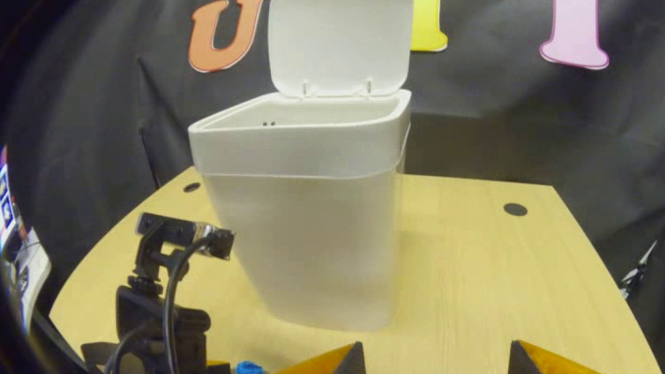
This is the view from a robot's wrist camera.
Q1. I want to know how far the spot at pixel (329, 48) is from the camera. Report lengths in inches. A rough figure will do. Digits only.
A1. 14

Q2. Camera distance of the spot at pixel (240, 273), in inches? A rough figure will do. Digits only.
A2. 19

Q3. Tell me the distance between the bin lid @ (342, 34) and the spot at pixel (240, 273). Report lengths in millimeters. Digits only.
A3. 429

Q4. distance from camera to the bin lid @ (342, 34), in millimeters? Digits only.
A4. 341

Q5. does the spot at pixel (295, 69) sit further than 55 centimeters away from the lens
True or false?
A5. false

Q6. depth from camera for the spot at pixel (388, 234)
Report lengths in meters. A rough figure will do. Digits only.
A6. 0.27

